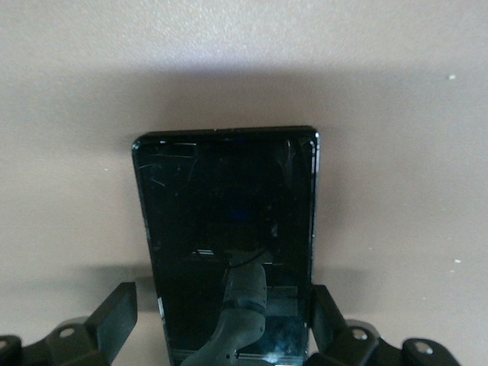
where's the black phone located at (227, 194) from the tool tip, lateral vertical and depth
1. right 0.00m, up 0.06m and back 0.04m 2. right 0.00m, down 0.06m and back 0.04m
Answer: 1. right 0.00m, up 0.06m and back 0.04m
